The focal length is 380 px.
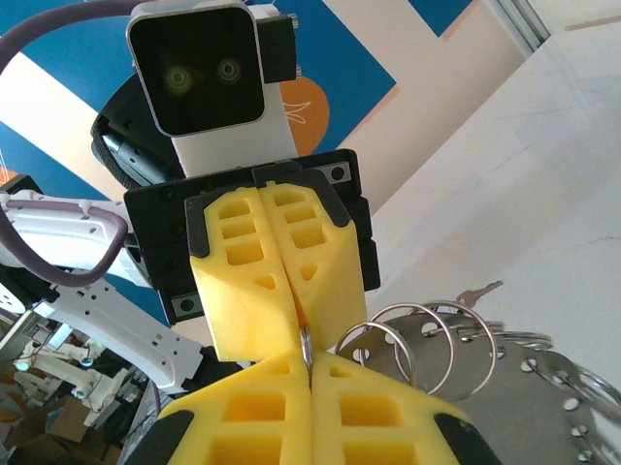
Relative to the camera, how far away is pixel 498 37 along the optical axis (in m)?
0.71

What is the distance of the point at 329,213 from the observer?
122 millimetres

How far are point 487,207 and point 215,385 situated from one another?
0.49 meters

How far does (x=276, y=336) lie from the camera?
0.313ft

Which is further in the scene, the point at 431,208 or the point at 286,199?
the point at 431,208

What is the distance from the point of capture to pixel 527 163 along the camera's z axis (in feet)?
1.61

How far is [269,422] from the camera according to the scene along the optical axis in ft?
0.20

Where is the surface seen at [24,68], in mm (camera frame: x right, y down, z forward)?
(-482, -280, 642)

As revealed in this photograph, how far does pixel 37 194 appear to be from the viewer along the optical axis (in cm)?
37.5

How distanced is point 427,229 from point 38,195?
486 millimetres

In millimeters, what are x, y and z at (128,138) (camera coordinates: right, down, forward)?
(-101, -53, 213)

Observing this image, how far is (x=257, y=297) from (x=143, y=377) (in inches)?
53.56

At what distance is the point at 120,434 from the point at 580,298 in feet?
5.41

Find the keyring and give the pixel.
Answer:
(456, 339)

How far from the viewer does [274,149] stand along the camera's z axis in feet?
0.55

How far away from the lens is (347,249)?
11.0 centimetres

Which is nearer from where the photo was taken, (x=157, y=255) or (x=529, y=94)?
(x=157, y=255)

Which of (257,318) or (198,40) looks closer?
(257,318)
